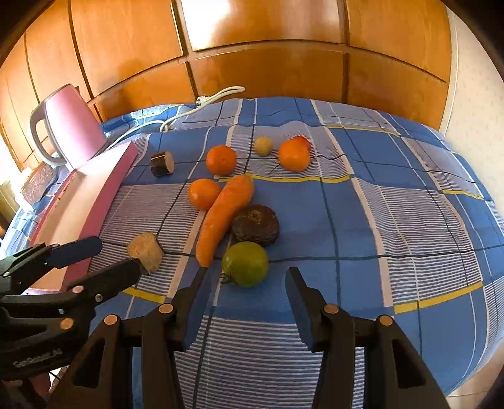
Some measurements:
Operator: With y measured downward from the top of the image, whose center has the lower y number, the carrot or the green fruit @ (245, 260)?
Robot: The carrot.
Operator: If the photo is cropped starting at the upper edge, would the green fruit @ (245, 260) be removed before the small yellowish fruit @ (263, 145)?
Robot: No.
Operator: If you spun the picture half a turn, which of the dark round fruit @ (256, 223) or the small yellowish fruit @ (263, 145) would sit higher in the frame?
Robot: The dark round fruit.
